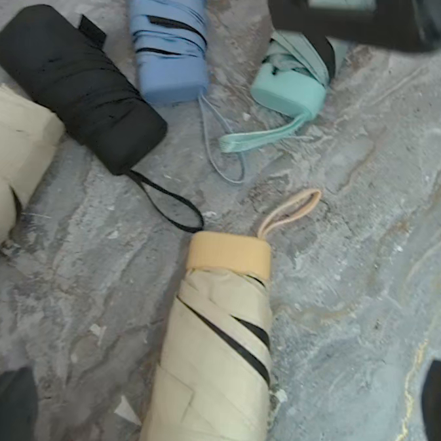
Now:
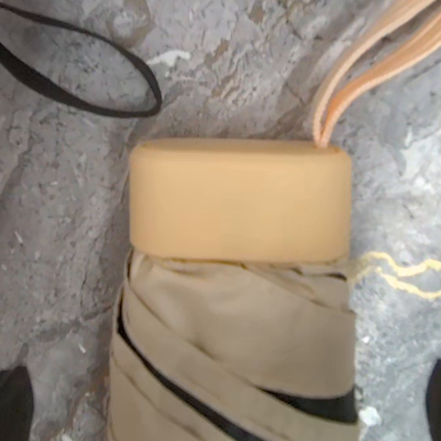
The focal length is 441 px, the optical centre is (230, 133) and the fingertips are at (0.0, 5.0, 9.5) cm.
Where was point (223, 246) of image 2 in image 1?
[225, 263]
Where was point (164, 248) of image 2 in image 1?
[201, 262]
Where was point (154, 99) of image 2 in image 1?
[201, 226]
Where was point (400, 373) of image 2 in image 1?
[296, 369]
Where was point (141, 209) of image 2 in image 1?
[195, 250]
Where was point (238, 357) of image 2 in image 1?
[222, 303]
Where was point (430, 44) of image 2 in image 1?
[300, 214]
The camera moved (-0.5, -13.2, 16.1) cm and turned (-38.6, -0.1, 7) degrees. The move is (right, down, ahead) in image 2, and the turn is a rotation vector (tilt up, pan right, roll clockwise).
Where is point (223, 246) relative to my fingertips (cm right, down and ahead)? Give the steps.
Match in image 1: (225, 263)
Lens distortion: small
Without the rotation = (225, 263) rotated by (38.6, 0.1, -7) degrees = (223, -46)
Parallax in y = -46 - 246 = -292 px
Pixels from centre = -46 - 133 = -179 px
Depth = (focal length × move down - pixels from centre × move ahead) / parallax = (441 × (-13.2) - (-179) × 16.1) / (-292) = (-5821.2 - (-2881.9)) / (-292) = -2939.3 / (-292) = 10.1 cm
Right of the camera ≈ -0.1 cm
Down from the camera ≈ 2.4 cm
From the fingertips = (right, down, depth) - fingertips = (-0.1, 2.4, 10.1) - (0.0, 5.0, 9.5) = (-0.1, -2.6, 0.6) cm
Would the fingertips close on that exact spot? no
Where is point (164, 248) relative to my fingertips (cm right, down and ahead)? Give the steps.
Match in image 1: (201, 262)
Lens distortion: small
Without the rotation = (201, 262) rotated by (38.6, 0.1, -7) degrees = (198, -44)
Parallax in y = -44 - 248 = -292 px
Pixels from centre = -44 - 133 = -177 px
Depth = (focal length × move down - pixels from centre × move ahead) / parallax = (441 × (-13.2) - (-177) × 16.1) / (-292) = (-5821.2 - (-2849.7)) / (-292) = -2971.5 / (-292) = 10.2 cm
Right of the camera ≈ -1.5 cm
Down from the camera ≈ 2.5 cm
From the fingertips = (right, down, depth) - fingertips = (-1.5, 2.5, 10.2) - (0.0, 5.0, 9.5) = (-1.5, -2.5, 0.7) cm
Would the fingertips close on that exact spot? no
